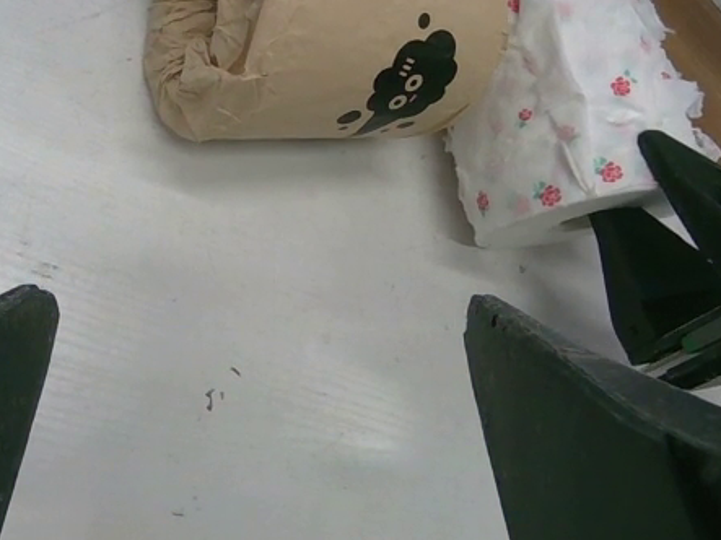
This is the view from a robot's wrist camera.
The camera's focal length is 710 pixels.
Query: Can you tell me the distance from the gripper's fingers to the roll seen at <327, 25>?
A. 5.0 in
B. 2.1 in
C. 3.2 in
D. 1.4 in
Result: A
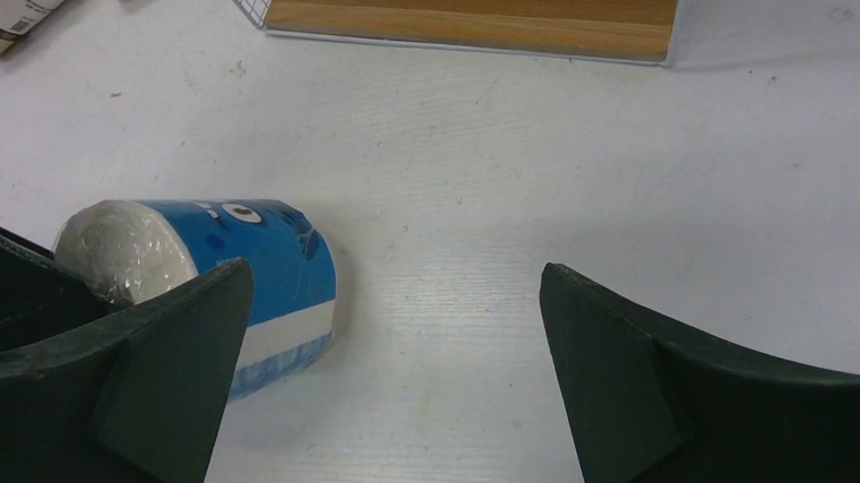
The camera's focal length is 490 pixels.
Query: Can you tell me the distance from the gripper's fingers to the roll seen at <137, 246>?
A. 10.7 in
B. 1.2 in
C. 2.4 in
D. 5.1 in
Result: D
